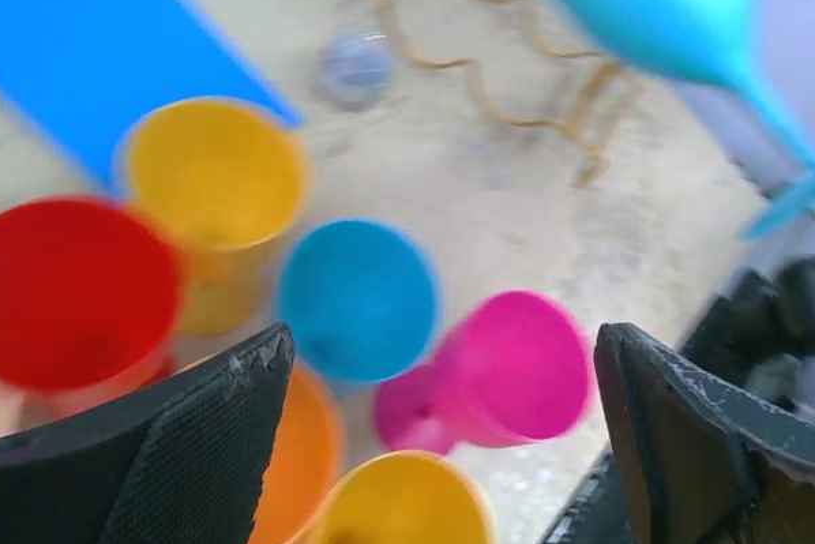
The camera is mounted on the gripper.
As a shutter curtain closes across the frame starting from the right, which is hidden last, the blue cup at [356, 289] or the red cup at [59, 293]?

The red cup.

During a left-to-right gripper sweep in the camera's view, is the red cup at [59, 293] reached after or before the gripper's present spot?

Before.

